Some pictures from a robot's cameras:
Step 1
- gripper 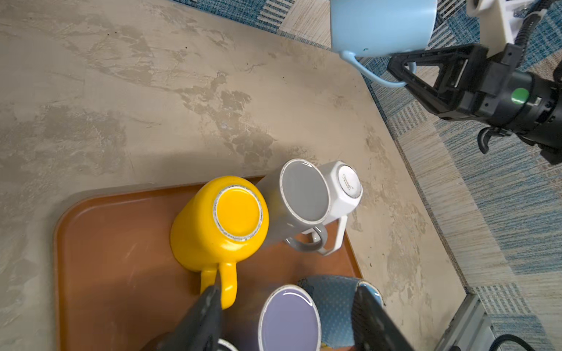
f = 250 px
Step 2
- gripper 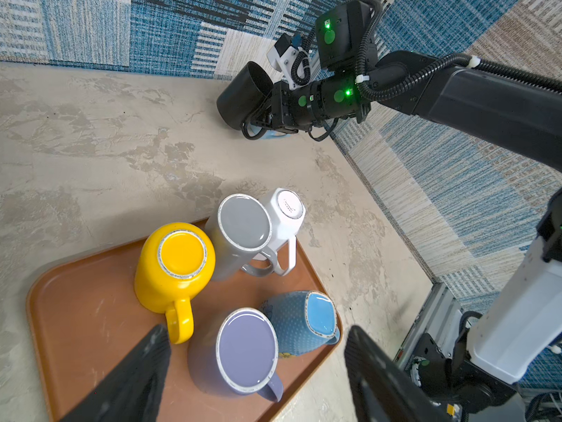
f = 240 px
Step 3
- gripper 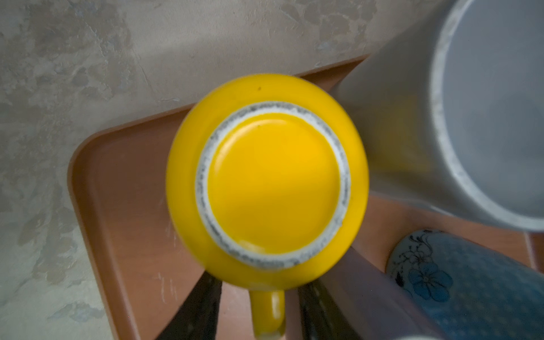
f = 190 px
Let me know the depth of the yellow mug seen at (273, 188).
Its depth is about 6.5 cm.

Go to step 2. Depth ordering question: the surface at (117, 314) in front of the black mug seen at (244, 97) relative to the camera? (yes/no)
yes

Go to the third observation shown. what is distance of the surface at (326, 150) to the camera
Depth: 6.5 cm.

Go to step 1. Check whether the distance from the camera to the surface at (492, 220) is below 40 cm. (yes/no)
no

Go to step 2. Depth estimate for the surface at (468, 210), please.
The depth is 62.6 cm.

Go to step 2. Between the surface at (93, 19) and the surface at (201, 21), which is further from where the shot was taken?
The surface at (201, 21) is farther.

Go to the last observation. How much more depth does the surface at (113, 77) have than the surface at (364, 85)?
7.5 cm farther.

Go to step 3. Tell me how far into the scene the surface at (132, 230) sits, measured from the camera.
The surface at (132, 230) sits about 15.4 cm away.

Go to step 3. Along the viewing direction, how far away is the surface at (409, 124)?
Depth: 5.7 cm.

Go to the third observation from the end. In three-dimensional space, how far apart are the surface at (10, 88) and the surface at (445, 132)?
Somewhere around 84.1 cm.

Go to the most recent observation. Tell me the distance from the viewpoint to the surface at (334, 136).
Looks like 6.6 cm.

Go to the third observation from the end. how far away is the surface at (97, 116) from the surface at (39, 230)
About 12.9 cm, straight-line.

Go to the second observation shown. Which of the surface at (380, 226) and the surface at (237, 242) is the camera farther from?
The farther one is the surface at (380, 226).

